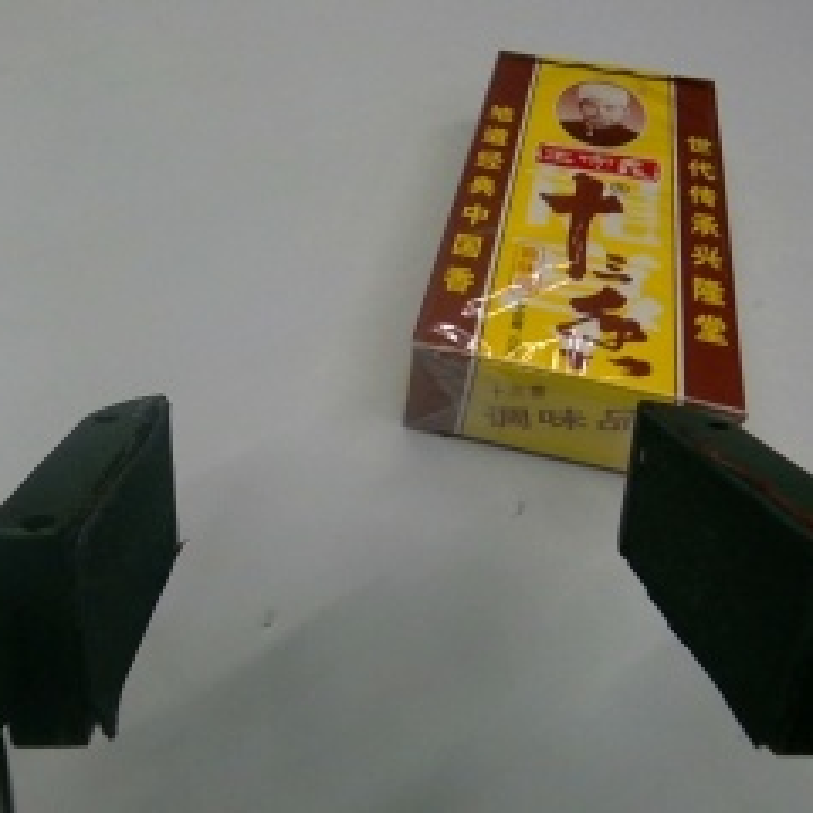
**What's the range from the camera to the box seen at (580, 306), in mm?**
About 140 mm

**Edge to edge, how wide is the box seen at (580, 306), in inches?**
About 2.3 in

